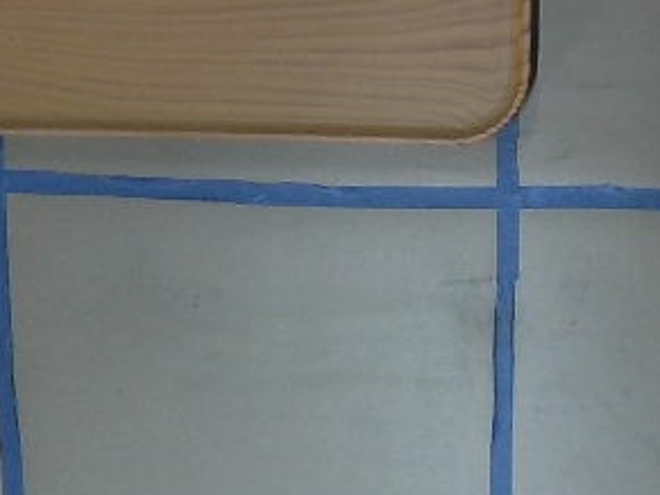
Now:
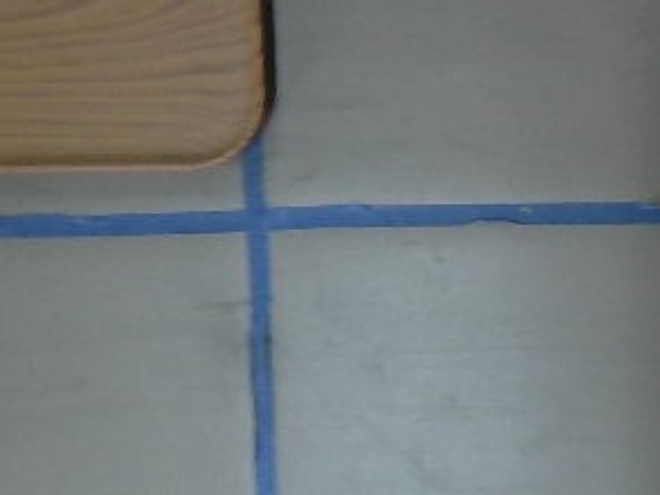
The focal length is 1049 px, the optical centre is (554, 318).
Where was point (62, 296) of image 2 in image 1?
[311, 266]
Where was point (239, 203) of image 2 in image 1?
[492, 180]
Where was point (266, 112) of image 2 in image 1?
[528, 90]
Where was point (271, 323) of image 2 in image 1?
[515, 302]
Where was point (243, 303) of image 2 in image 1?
[490, 280]
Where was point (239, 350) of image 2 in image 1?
[482, 327]
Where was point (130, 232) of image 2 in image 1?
[382, 205]
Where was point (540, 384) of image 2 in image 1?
out of view
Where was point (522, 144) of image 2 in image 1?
out of view
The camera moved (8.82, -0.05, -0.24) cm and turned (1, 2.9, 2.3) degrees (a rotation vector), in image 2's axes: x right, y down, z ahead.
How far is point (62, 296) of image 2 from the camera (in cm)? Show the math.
Same point in image 1: (311, 266)
Lens distortion: small
With the camera's turn undone = (311, 266) rotated by (-1, -2.9, -2.3) degrees = (253, 295)
Parallax in x = 253 - 62 = 191 px
Pixels from centre = 253 - 554 = -301 px
Depth = (focal length · move right - pixels from centre · move ahead) / parallax = (1049 · 8.82 - (-301) · (-0.24)) / 191 = (9252.18 - 72.24) / 191 = 9179.94 / 191 = 48.1 cm
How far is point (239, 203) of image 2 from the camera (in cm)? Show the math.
Same point in image 1: (492, 180)
Lens distortion: small
With the camera's turn undone = (492, 180) rotated by (-1, -2.9, -2.3) degrees = (434, 202)
Parallax in x = 434 - 239 = 195 px
Pixels from centre = 434 - 554 = -120 px
Depth = (focal length · move right - pixels from centre · move ahead) / parallax = (1049 · 8.82 - (-120) · (-0.24)) / 195 = (9252.18 - 28.8) / 195 = 9223.38 / 195 = 47.3 cm
